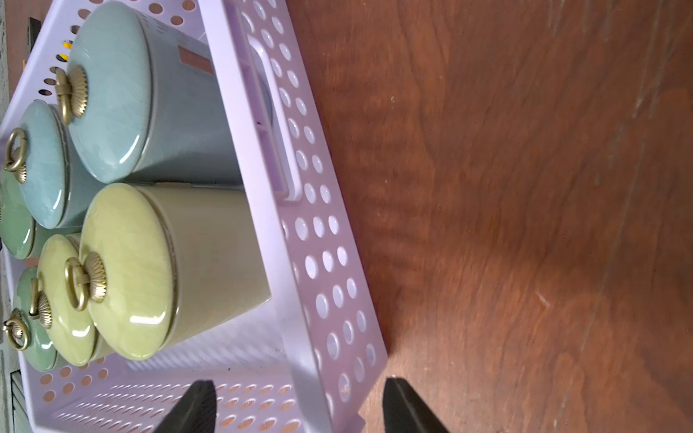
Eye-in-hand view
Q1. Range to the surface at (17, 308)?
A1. 19.1 cm

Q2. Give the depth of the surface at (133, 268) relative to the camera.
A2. 11.8 cm

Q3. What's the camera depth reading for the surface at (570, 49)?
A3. 12.3 cm

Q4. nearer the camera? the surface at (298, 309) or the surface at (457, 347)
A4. the surface at (298, 309)

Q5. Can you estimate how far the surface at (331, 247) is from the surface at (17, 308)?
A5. 24.9 cm

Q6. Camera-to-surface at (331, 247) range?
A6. 13.8 cm

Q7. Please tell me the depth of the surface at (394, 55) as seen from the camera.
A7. 15.2 cm

